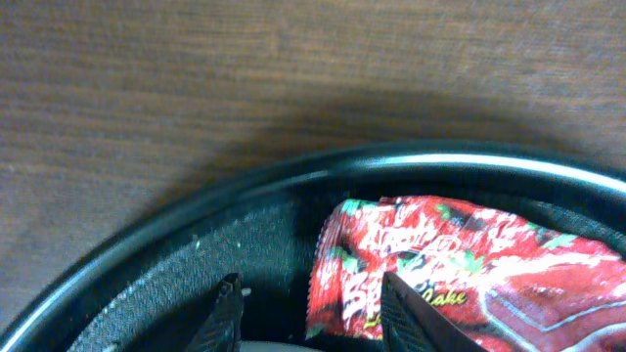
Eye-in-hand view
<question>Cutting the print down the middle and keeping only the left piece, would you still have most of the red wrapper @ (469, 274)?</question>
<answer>No</answer>
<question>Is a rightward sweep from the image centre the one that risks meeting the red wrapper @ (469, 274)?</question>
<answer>Yes</answer>
